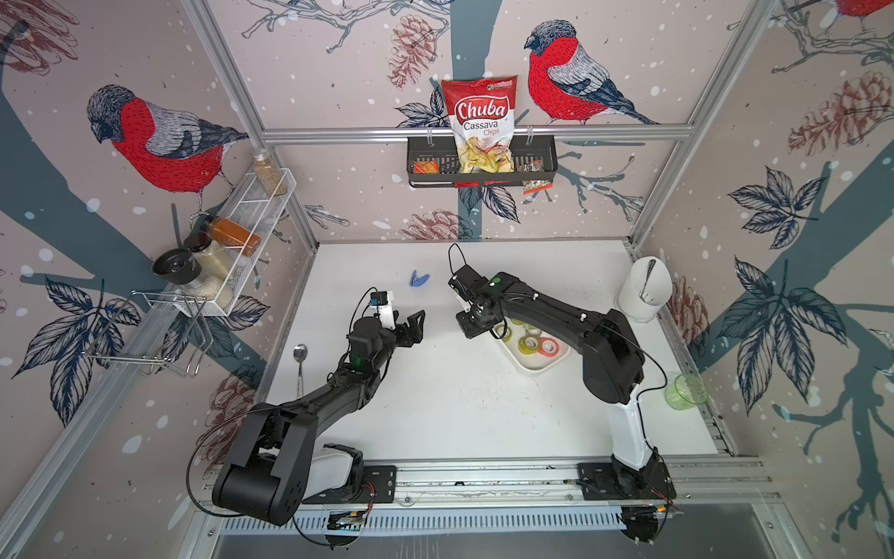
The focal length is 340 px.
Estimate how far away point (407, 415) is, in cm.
84.9
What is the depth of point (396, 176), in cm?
108.6
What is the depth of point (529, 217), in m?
1.217
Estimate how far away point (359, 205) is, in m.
1.167
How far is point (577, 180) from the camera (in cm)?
112.1
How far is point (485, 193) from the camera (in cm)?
114.7
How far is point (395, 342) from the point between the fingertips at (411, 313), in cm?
12.2
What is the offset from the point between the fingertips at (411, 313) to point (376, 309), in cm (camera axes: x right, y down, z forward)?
-6.2, -2.6, -12.2
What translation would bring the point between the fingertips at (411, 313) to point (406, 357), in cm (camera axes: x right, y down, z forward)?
-2.4, 12.9, 6.1
